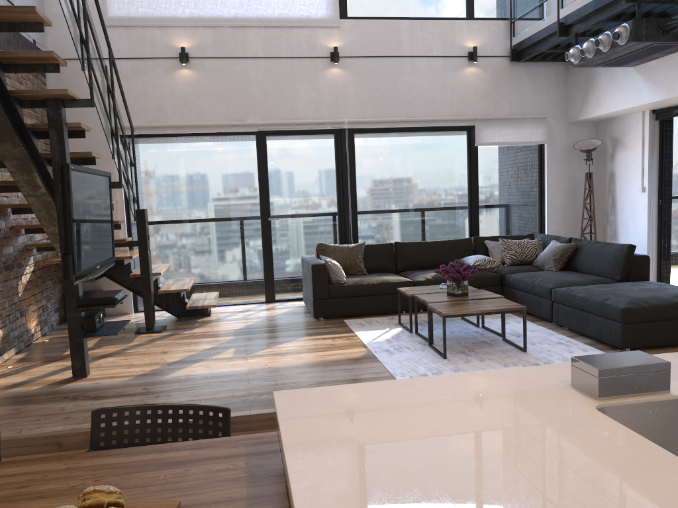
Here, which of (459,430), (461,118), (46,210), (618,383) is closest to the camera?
(459,430)

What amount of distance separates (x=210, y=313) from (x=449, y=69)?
13.3ft

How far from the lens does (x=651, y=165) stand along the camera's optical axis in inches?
261

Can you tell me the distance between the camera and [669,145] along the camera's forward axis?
665 centimetres

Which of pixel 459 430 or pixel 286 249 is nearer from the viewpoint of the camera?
pixel 459 430

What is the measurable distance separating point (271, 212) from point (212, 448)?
5527mm

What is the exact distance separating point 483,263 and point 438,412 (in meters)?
5.13

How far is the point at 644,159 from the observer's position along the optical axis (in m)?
6.68

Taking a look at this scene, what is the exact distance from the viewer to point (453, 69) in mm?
7147

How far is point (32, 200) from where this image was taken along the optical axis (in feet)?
15.0

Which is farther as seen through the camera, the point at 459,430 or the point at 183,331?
the point at 183,331

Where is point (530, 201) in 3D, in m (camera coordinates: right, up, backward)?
(2.48, 0.80, -7.58)

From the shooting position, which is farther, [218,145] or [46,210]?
[218,145]

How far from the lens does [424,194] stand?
7335mm

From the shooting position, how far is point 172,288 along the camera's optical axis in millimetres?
6124

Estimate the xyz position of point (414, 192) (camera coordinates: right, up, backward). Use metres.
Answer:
(0.94, 0.88, -7.31)

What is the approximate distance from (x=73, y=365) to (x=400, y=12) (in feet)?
17.6

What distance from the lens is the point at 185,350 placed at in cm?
497

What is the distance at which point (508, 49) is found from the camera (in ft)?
23.8

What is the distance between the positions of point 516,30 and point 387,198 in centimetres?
256

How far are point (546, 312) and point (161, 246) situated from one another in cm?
428

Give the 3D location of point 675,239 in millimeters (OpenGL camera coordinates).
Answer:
(5248, 363, -9151)

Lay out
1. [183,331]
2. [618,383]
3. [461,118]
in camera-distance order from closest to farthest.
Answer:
[618,383] < [183,331] < [461,118]
